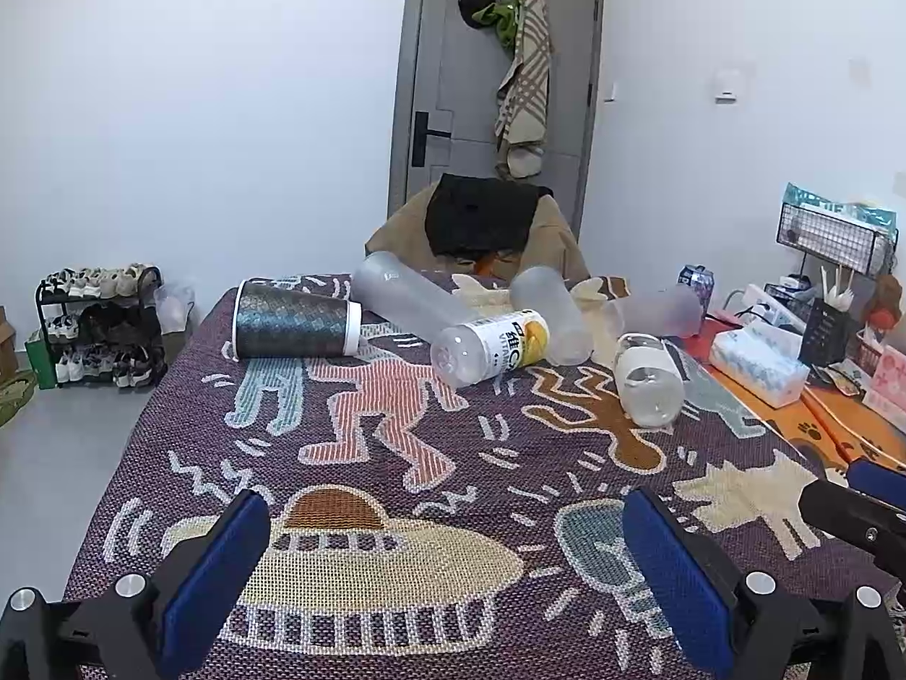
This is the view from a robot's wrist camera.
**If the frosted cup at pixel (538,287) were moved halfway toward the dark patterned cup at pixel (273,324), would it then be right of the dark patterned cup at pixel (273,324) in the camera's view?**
yes

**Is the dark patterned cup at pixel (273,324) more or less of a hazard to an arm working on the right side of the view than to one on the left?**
less

